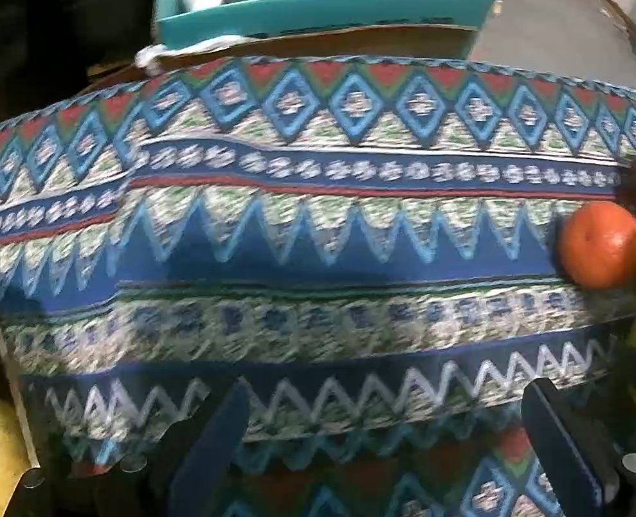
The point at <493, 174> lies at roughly 20.1cm from the camera.
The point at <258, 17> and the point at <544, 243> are 29.9cm apart.
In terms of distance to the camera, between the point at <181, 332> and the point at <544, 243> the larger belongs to the point at <544, 243>.
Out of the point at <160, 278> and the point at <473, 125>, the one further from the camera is the point at <473, 125>.
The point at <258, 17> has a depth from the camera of 30.5cm.
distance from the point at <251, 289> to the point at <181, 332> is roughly 3.4cm
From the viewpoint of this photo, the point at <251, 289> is 16.0cm away.
